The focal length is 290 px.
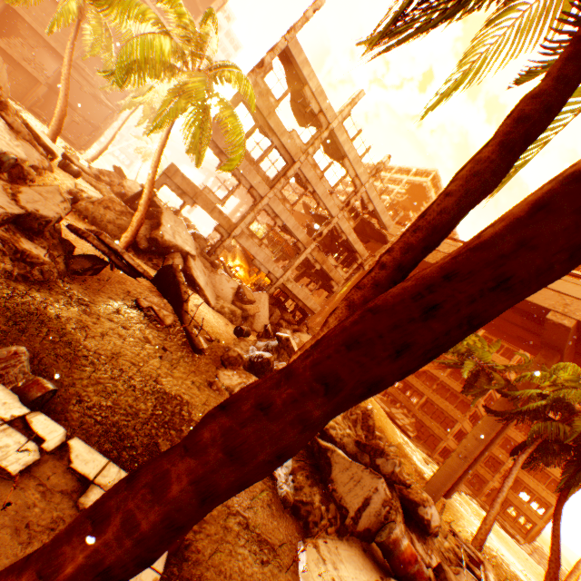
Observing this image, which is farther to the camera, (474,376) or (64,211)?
(474,376)

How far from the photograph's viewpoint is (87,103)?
36281 millimetres

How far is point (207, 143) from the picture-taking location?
38.4 ft

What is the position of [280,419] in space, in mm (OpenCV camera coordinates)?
(-26, 357, 803)

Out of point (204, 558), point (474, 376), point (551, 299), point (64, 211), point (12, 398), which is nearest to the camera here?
point (12, 398)

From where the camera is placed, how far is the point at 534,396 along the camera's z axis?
59.0ft

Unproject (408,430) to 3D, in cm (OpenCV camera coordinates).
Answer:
(1466, 1735, 3594)

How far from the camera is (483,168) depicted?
266cm

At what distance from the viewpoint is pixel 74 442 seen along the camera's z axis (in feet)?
11.9

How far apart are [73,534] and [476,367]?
74.5ft

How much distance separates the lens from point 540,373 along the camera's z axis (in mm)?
16453

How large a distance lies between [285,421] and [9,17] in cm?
4413

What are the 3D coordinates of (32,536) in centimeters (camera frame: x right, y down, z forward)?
(-214, 204, 241)

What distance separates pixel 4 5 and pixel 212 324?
34650mm

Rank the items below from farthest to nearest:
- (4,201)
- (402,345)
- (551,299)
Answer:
(551,299), (4,201), (402,345)

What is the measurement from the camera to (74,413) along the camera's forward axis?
4414 millimetres

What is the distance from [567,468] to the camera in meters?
14.4

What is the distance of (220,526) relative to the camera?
436cm

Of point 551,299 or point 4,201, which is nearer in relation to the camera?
point 4,201

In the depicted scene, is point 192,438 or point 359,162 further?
point 359,162

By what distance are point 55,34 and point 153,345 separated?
116 ft

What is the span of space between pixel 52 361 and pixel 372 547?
7.03 metres

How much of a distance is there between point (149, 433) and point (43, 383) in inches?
74.7
